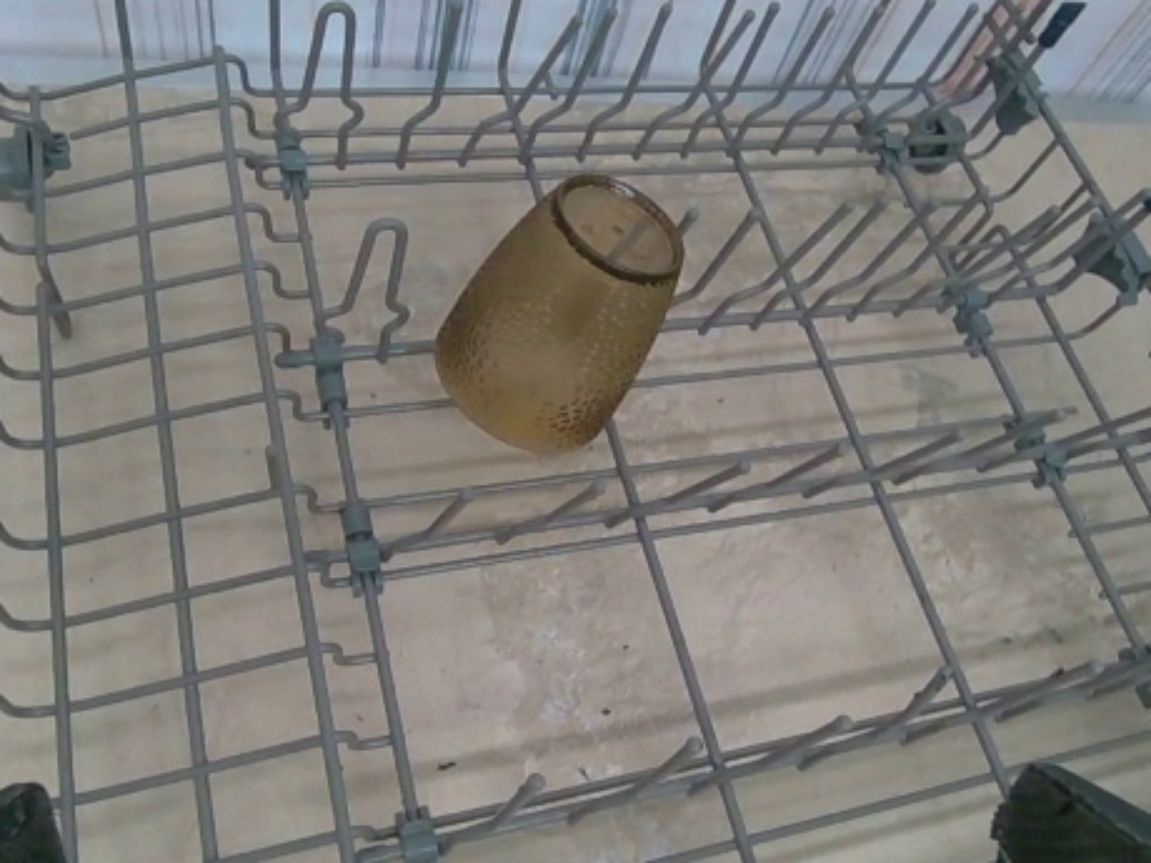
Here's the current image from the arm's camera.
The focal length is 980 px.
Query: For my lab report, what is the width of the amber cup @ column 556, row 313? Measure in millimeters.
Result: 66
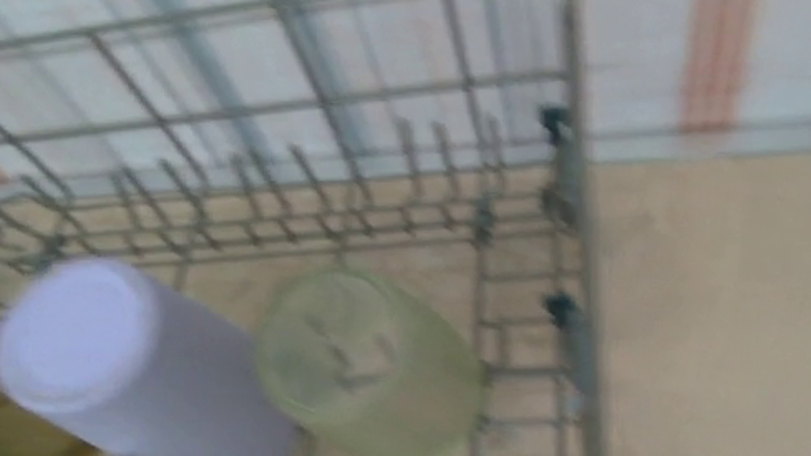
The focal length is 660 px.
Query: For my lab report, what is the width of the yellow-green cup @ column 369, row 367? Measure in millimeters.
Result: 64
